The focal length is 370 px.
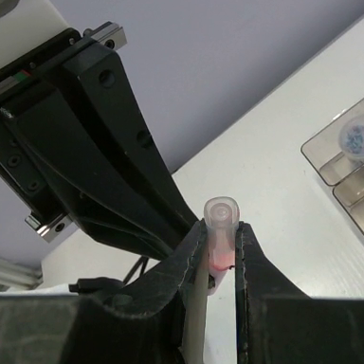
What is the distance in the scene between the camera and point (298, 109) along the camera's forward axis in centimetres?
56.6

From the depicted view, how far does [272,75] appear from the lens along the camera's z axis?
25.30 inches

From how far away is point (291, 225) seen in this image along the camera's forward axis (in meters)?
0.483

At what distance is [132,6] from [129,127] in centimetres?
40.7

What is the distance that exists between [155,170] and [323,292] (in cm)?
32.2

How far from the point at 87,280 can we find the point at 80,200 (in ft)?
0.962

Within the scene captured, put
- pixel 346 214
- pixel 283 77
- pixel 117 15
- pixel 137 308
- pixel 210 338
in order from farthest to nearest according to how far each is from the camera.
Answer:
1. pixel 283 77
2. pixel 117 15
3. pixel 210 338
4. pixel 346 214
5. pixel 137 308

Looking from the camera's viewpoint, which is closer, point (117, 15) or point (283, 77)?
point (117, 15)

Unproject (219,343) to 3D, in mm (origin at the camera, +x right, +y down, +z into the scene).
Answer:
(48, 208, 476)

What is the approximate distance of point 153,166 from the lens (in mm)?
183

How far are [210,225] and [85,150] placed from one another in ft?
0.218

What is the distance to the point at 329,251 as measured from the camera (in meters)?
0.433

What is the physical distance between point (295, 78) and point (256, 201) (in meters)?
0.224

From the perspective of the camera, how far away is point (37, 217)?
0.698 ft

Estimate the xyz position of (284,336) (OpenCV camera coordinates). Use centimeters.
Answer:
(0.9, 1.3, 3.0)

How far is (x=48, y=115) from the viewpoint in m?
0.151

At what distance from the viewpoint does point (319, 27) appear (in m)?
0.606

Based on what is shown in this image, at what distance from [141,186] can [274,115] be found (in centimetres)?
45.6

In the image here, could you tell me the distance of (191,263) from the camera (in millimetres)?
100

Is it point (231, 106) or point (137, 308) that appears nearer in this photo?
point (137, 308)

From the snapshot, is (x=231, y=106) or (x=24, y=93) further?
(x=231, y=106)

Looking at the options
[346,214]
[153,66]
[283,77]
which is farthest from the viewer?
[283,77]

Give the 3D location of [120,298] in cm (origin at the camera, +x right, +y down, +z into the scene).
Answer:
(-1.2, 2.3, 7.7)
